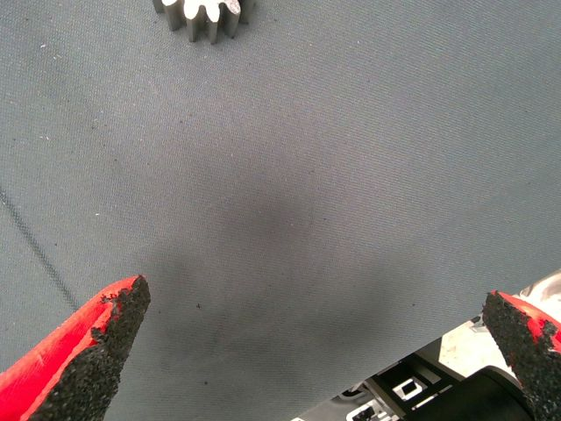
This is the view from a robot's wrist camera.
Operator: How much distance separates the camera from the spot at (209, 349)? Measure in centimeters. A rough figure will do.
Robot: 16 centimeters
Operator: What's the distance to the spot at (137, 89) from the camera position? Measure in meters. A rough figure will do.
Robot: 0.13 meters
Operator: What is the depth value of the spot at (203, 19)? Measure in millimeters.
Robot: 125 millimeters
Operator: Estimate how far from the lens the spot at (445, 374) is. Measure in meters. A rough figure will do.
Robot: 0.53 meters
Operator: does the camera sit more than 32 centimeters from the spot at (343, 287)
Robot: No
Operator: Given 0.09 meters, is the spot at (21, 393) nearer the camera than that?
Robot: Yes
